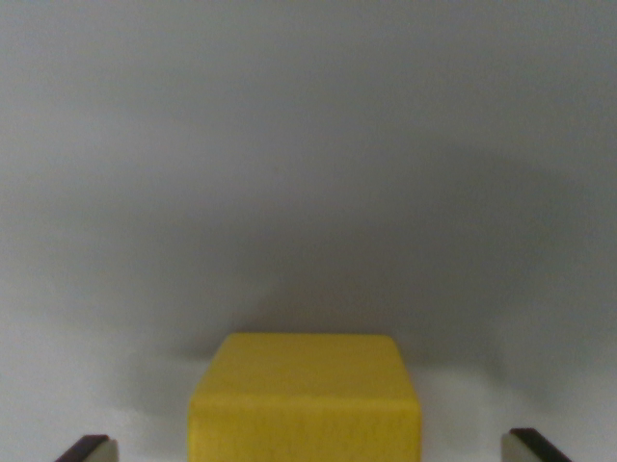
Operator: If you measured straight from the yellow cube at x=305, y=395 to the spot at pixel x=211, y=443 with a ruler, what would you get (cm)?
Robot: 2.0
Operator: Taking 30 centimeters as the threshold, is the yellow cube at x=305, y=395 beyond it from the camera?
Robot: no
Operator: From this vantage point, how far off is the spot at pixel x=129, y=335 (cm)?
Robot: 15.1
